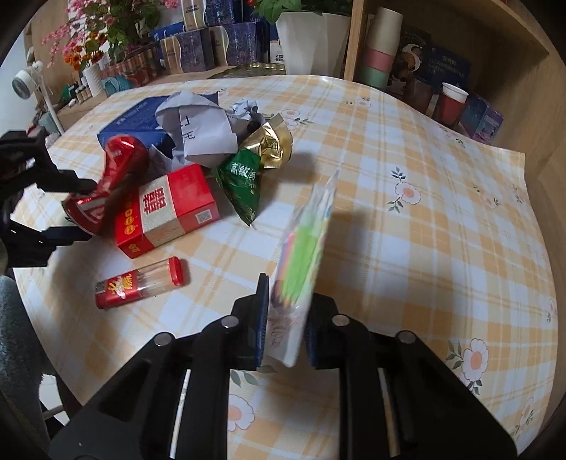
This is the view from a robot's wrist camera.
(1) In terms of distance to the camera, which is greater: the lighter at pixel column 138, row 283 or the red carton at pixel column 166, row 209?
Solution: red carton
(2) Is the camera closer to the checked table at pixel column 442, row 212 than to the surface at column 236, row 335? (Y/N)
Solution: N
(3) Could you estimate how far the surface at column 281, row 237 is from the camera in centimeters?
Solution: 16.6
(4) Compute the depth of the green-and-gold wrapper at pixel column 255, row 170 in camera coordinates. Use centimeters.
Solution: 16.9
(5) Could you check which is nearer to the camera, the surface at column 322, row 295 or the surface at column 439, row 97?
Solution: surface at column 322, row 295
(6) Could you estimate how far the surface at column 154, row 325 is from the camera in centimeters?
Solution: 12.2
